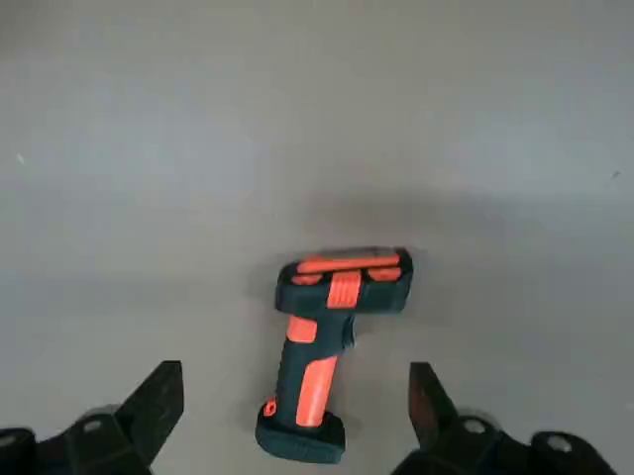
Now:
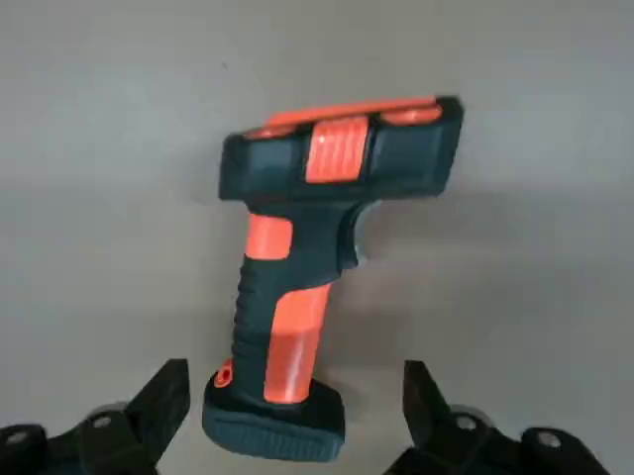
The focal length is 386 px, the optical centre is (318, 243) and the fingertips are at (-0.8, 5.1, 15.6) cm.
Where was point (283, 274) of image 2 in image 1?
[310, 350]
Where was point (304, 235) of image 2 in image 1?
[323, 329]
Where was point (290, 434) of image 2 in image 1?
[311, 446]
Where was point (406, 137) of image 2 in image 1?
[381, 287]
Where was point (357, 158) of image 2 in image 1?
[354, 297]
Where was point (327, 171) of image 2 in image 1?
[338, 303]
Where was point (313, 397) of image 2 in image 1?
[325, 423]
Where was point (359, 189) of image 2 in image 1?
[355, 312]
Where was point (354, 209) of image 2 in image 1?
[352, 314]
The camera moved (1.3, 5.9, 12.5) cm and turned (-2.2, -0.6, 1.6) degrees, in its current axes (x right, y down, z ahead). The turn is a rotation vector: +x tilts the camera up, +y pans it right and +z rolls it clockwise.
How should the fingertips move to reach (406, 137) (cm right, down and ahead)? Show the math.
Match in image 1: (381, 287)
Lens distortion: small
With the camera's turn undone = (381, 287) rotated by (2.2, 0.6, -1.6) degrees = (386, 270)
Disparity in y = 270 - 137 = 133 px
Pixels from centre = 270 - 243 = 27 px
Depth = (focal length * move down - pixels from centre * move ahead) / disparity = (386 * 5.9 - 27 * 12.5) / 133 = (2277.4 - 337.5) / 133 = 1939.9 / 133 = 14.6 cm
Right of the camera = (x - centre x) * depth / focal length = (406 - 318) * 14.6 / 386 = 3.3 cm
Down from the camera = (y - centre y) * depth / focal length = (137 - 243) * 14.6 / 386 = -4.0 cm
Offset = (right, down, depth) - fingertips = (3.3, -4.0, 14.6) - (-0.8, 5.1, 15.6) = (4.1, -9.1, -1.0) cm
Between the fingers? no
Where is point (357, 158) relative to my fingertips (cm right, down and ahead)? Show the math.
Match in image 1: (354, 297)
Lens distortion: small
With the camera's turn undone = (354, 297) rotated by (2.2, 0.6, -1.6) degrees = (359, 281)
Disparity in y = 281 - 158 = 123 px
Pixels from centre = 281 - 243 = 38 px
Depth = (focal length * move down - pixels from centre * move ahead) / disparity = (386 * 5.9 - 38 * 12.5) / 123 = (2277.4 - 475) / 123 = 1802.4 / 123 = 14.7 cm
Right of the camera = (x - centre x) * depth / focal length = (357 - 318) * 14.7 / 386 = 1.5 cm
Down from the camera = (y - centre y) * depth / focal length = (158 - 243) * 14.7 / 386 = -3.2 cm
Offset = (right, down, depth) - fingertips = (1.5, -3.2, 14.7) - (-0.8, 5.1, 15.6) = (2.3, -8.3, -0.9) cm
Between the fingers? no
